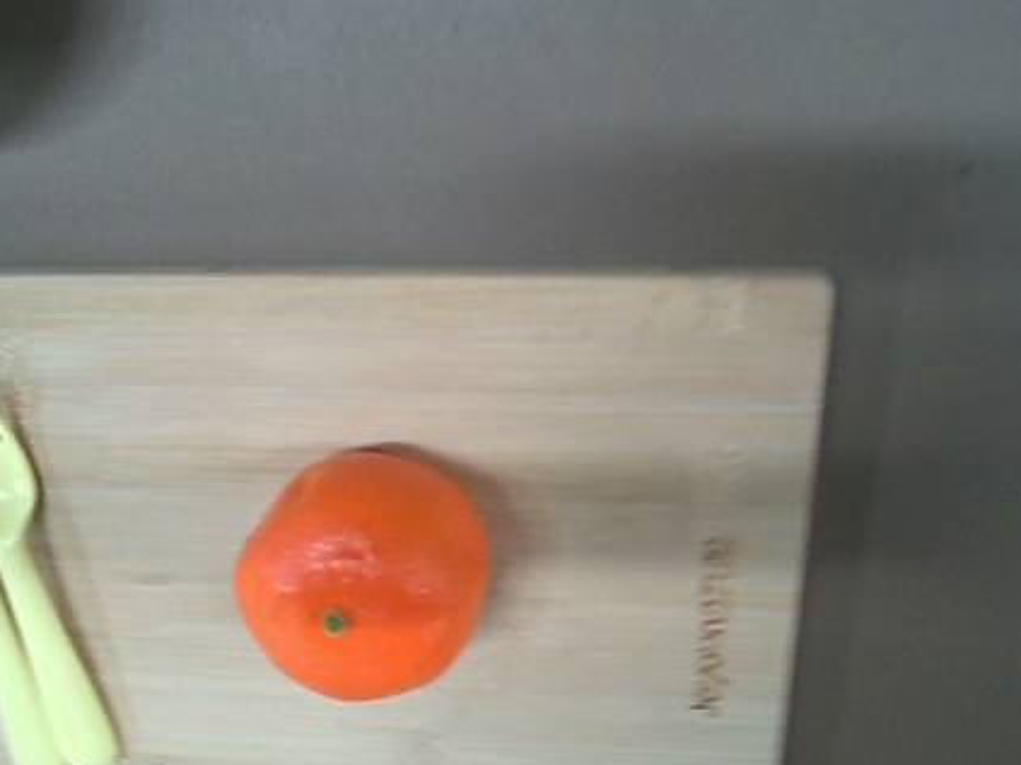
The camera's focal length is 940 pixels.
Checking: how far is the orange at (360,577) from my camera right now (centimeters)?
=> 26.0 cm.
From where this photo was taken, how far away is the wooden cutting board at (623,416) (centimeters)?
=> 29.2 cm.
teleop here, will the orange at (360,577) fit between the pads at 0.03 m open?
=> No.
